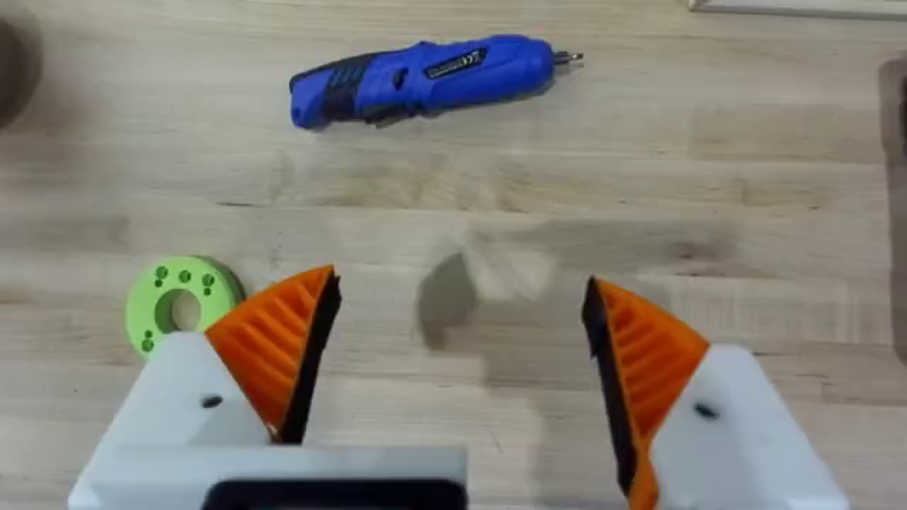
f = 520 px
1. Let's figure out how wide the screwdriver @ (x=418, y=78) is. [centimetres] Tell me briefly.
The span of the screwdriver @ (x=418, y=78) from edge to edge is 5.2 cm.
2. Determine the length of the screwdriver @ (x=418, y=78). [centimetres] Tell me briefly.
The actual length of the screwdriver @ (x=418, y=78) is close to 22.4 cm.
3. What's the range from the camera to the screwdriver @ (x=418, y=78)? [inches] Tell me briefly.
The distance between the lens and the screwdriver @ (x=418, y=78) is 15.2 in.
